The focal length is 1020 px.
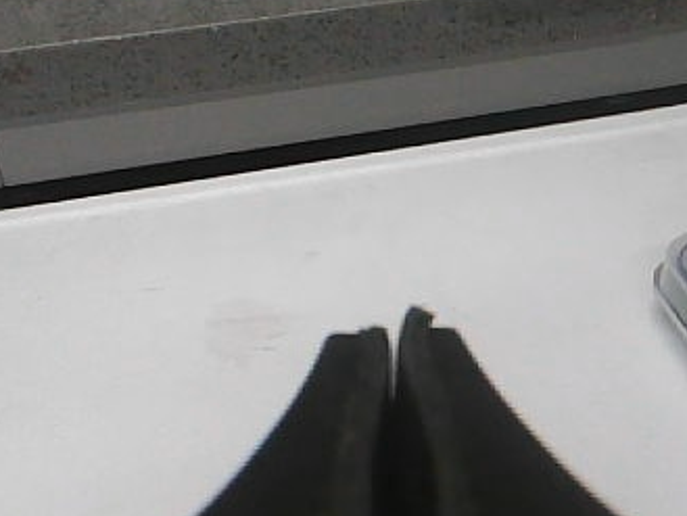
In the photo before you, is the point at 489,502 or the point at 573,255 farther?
the point at 573,255

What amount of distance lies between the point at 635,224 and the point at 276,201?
0.630 feet

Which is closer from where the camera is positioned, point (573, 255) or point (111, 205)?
point (573, 255)

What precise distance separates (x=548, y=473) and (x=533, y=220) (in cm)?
45.5

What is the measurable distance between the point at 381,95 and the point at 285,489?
1.654ft

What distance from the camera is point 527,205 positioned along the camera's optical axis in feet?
1.781

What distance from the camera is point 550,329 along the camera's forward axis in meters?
0.469

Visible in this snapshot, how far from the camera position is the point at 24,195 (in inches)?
22.83

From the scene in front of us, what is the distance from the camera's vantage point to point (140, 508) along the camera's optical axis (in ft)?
1.353

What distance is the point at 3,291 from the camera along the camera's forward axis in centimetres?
52.1

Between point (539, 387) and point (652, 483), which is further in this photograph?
point (539, 387)

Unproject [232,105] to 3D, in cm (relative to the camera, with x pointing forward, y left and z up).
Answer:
(56.3, 6.1, 8.4)

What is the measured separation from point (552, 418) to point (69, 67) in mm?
296

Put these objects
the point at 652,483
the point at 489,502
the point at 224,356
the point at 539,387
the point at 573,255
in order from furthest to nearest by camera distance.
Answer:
the point at 573,255, the point at 224,356, the point at 539,387, the point at 652,483, the point at 489,502

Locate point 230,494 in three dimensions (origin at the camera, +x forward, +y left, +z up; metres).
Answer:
(0.086, 0.009, -0.019)

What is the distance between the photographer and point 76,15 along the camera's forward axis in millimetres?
542

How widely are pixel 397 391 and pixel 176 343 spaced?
0.377m

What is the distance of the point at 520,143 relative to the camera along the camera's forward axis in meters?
0.591

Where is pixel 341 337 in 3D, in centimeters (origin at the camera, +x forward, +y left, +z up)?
(12.3, 0.0, -0.9)

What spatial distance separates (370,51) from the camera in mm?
546

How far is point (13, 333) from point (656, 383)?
29.4 centimetres

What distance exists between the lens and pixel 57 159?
0.568 metres

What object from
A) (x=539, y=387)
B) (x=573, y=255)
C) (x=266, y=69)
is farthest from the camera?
(x=266, y=69)
